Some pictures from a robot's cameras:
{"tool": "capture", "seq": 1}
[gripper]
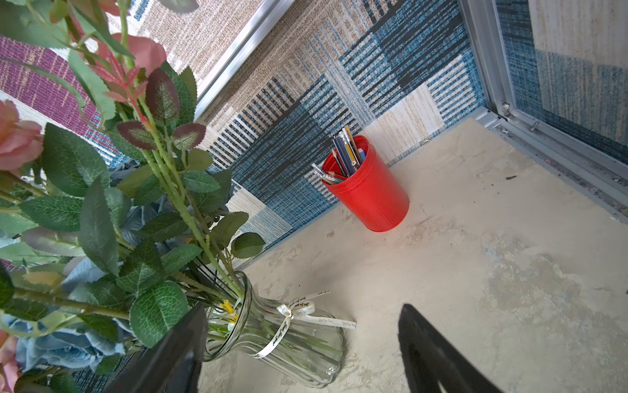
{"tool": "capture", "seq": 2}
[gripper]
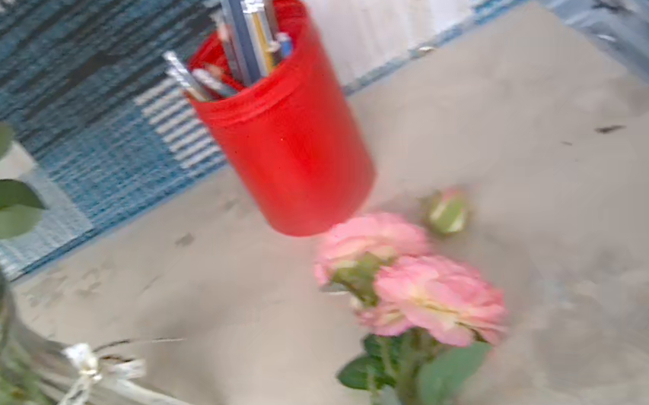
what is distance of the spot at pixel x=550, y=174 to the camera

436 millimeters

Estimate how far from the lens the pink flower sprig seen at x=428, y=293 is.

331 millimeters

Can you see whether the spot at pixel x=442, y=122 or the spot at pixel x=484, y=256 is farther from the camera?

the spot at pixel x=442, y=122

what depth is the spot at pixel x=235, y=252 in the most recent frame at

487 millimeters

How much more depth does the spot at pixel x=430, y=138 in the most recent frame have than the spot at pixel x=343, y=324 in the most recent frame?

88 millimeters

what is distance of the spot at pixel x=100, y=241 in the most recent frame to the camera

575 millimeters

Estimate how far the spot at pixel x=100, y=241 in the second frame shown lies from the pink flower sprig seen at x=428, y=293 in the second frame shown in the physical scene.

405 millimeters

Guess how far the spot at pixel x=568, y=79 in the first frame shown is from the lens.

305 millimeters

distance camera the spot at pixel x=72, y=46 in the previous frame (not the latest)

136 millimeters

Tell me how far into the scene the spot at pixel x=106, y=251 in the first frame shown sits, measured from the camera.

159 millimeters

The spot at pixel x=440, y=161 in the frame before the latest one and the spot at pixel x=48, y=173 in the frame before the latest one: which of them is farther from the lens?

the spot at pixel x=440, y=161 in the frame before the latest one

